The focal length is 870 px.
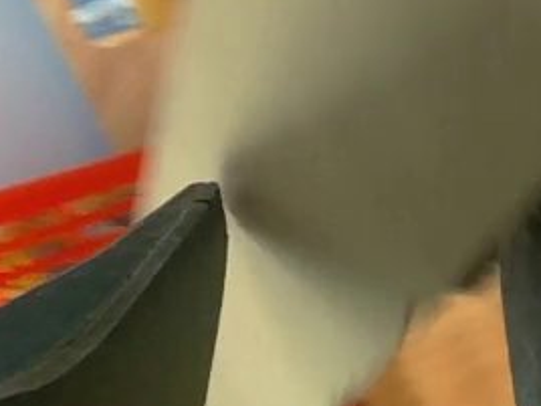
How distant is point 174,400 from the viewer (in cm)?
12.3

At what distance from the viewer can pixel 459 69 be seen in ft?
0.38

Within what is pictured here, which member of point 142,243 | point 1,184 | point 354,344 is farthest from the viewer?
point 1,184

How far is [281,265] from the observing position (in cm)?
16.6

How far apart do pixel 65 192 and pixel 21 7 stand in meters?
0.40

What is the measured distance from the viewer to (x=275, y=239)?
163 millimetres

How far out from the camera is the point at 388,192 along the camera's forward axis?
0.444 ft

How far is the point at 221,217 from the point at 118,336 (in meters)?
0.06

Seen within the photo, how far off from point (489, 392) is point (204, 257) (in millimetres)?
318

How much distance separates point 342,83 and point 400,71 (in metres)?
0.01

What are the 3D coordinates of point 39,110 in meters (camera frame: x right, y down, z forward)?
(-0.210, -0.087, 0.818)

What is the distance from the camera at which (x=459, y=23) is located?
4.42 inches

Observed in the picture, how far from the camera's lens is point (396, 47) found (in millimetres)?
122

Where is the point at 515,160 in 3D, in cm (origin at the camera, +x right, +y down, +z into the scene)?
(3.4, -0.6, 11.6)

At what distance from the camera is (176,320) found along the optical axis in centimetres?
12.1

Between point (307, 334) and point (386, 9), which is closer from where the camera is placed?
point (386, 9)

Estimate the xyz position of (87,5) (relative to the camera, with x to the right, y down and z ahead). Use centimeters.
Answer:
(-11.8, -13.0, 56.9)

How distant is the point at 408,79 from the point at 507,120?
16 millimetres

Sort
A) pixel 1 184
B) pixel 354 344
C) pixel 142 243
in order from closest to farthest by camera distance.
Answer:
1. pixel 142 243
2. pixel 354 344
3. pixel 1 184

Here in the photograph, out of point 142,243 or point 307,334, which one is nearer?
point 142,243

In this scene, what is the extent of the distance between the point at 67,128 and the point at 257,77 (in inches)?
27.64

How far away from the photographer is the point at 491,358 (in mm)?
410
